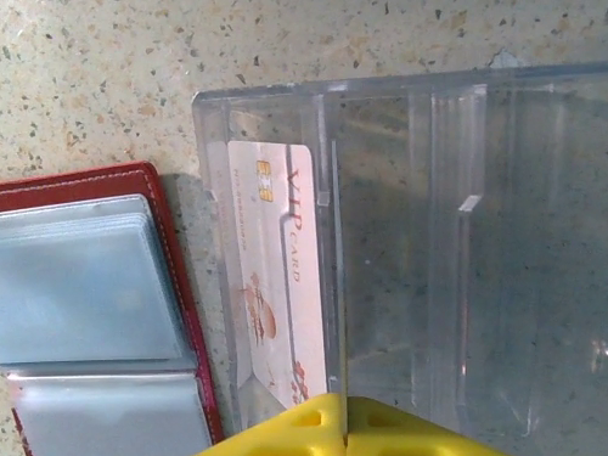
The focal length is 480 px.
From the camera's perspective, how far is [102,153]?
182 mm

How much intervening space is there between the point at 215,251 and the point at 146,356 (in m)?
0.051

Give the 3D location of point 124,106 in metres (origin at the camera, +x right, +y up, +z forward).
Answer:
(-0.063, 0.043, 0.175)

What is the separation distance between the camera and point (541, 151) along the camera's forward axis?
137 mm

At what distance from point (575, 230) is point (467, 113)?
1.91 inches

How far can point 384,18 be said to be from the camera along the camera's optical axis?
0.464ft

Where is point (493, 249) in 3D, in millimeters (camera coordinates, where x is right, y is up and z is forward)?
(60, -7, 147)

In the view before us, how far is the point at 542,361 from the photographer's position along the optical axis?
0.152 m

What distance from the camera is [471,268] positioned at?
150 millimetres

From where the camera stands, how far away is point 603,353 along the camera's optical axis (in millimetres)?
145

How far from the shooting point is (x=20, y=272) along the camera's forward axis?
0.629 feet

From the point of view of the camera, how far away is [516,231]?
0.144m

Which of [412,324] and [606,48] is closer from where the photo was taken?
[606,48]

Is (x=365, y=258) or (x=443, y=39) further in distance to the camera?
(x=365, y=258)

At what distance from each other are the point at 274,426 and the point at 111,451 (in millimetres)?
170

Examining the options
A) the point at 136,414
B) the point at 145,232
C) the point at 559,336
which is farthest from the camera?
the point at 136,414

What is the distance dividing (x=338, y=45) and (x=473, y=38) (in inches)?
1.58
